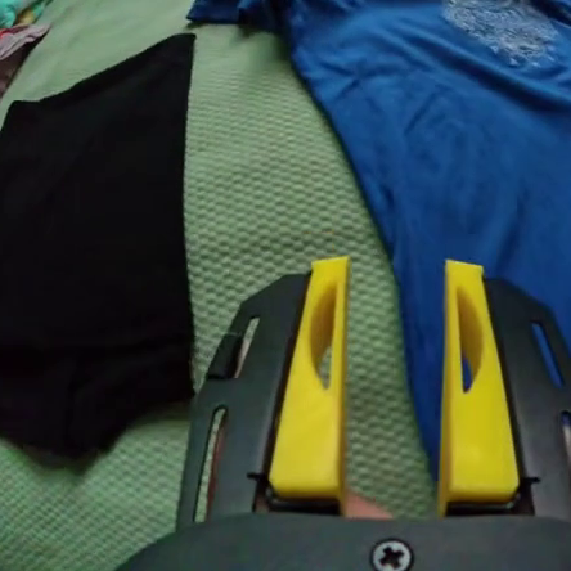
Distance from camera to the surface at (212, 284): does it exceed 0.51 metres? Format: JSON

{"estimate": false}

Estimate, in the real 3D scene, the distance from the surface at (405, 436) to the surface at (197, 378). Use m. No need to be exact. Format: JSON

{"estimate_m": 0.15}

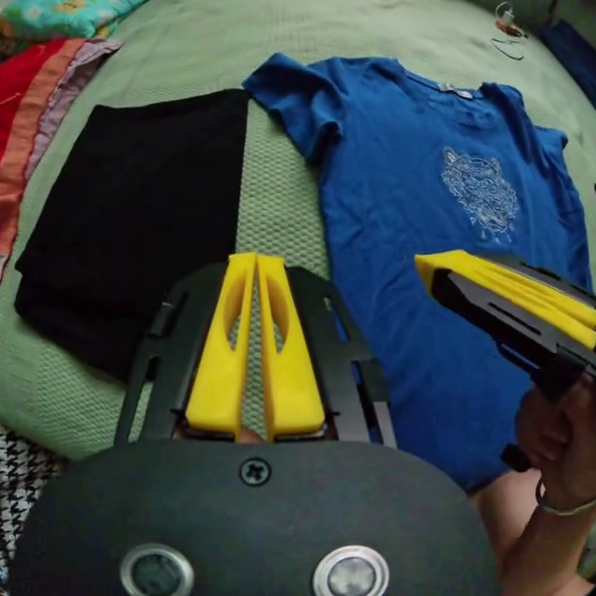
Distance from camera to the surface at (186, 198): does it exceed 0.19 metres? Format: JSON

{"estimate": true}

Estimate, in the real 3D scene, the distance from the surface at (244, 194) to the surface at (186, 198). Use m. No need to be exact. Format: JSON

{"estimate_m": 0.07}

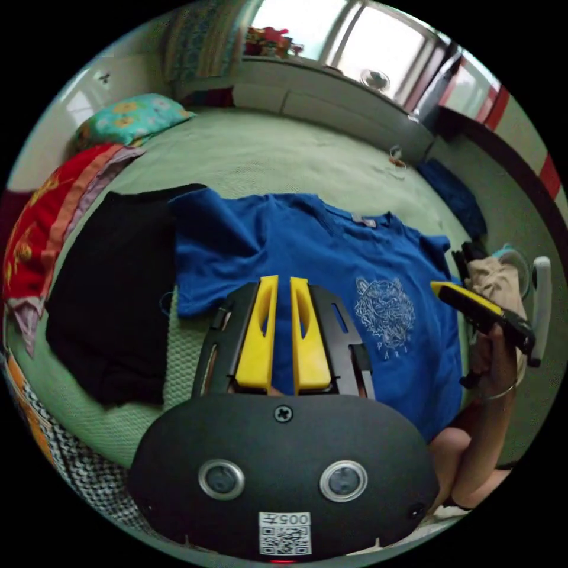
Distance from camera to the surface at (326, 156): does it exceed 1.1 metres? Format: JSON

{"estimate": false}

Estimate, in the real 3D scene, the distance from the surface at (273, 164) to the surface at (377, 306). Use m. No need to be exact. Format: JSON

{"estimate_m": 0.44}

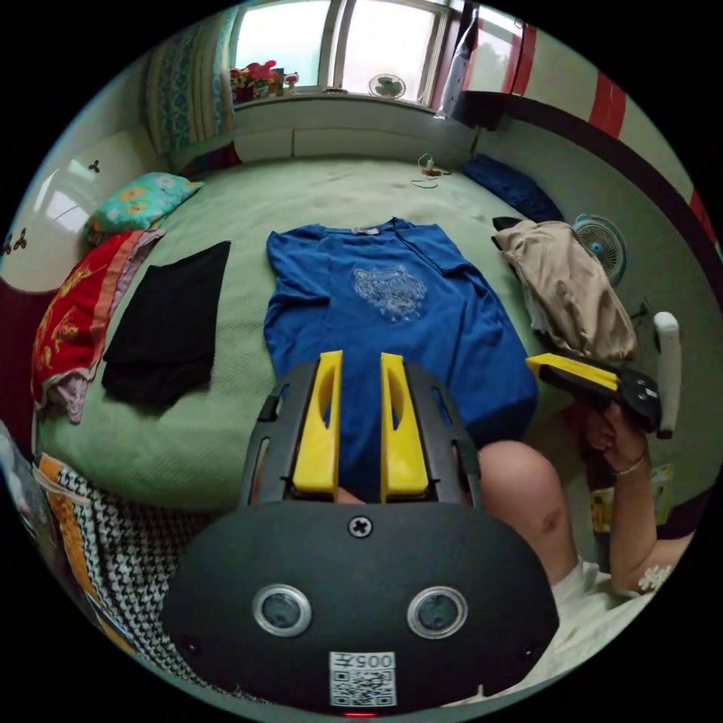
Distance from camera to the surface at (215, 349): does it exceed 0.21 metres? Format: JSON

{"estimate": true}

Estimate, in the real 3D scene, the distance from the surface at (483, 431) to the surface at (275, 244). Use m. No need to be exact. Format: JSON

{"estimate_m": 0.61}

